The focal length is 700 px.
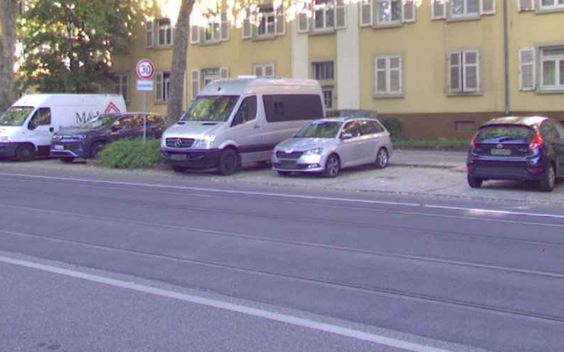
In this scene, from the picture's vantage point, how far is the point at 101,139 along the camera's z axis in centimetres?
2290

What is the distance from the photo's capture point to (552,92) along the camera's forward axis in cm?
2636

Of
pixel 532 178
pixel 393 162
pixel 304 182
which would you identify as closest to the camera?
pixel 532 178

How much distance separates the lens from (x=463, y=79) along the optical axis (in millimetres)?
28059

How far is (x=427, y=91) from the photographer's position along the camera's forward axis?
1150 inches

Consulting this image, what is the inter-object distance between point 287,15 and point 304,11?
1073mm

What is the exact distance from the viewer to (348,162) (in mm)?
18187

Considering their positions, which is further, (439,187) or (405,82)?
(405,82)

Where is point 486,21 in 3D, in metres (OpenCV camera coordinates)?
(8.03, -5.92, 27.57)

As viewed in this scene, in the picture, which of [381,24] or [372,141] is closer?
[372,141]

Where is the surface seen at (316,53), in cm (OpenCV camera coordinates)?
(161, -551, 3209)

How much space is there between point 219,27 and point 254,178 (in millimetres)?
18988

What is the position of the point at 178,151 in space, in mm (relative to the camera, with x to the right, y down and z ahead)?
(-2676, -639, 18121)

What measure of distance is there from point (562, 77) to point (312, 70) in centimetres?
1082

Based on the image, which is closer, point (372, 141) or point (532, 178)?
point (532, 178)

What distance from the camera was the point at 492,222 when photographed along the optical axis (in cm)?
959

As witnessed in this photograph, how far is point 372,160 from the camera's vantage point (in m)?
19.1

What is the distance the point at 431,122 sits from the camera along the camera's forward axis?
2915 cm

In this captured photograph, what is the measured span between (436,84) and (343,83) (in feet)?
14.3

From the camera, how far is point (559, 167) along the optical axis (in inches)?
572

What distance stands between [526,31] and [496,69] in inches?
69.5

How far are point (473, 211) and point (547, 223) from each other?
1.32m

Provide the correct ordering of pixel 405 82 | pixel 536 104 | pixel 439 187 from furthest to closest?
1. pixel 405 82
2. pixel 536 104
3. pixel 439 187
